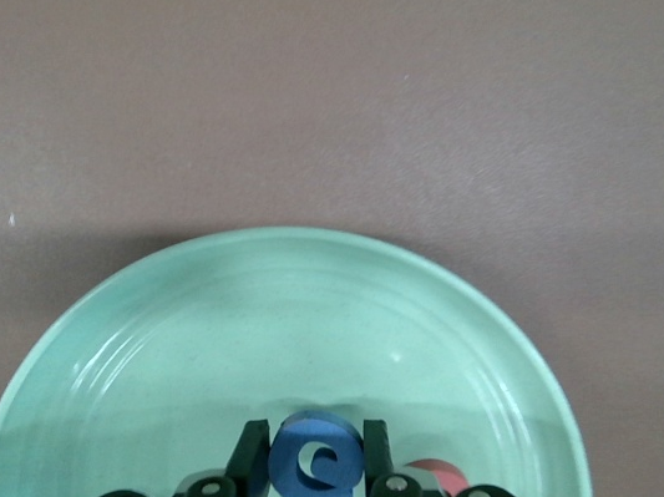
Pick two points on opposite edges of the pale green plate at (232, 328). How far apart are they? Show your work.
Physical span: about 17.5 cm
Edges: (2, 400), (556, 381)
Apparent span = sqrt((556 - 2)^2 + (400 - 381)^2) = 554 px
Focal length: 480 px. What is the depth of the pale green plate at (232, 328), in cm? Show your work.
Depth = focal length * physical span / apparent span = 480 * 17.5 / 554 = 15.2 cm
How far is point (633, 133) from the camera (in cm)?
16.8
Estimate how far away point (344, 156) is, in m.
0.168
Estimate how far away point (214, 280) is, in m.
0.161
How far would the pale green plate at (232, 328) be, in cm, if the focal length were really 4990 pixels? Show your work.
Depth = focal length * physical span / apparent span = 4990 * 17.5 / 554 = 157.6 cm
